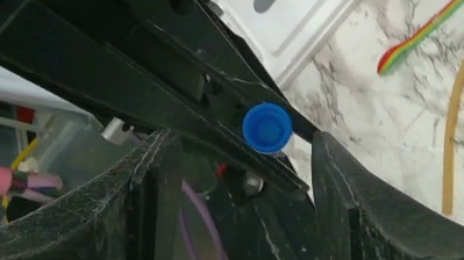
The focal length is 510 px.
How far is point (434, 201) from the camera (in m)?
0.438
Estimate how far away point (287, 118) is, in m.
0.181
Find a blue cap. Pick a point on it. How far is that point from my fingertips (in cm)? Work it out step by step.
Where the fingertips would meet: at (245, 140), depth ≈ 14.9 cm
Blue cap: at (265, 120), depth ≈ 18.1 cm
Forward = object depth - fingertip depth = 18.1 - 14.9 = 3.2 cm
Right of the fingertips ≈ 0.6 cm
Down from the fingertips ≈ -0.3 cm
Straight-line distance = √(forward² + right² + down²) = √(3.2² + 0.6² + (-0.3)²) = 3.3 cm
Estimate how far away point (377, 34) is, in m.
0.530
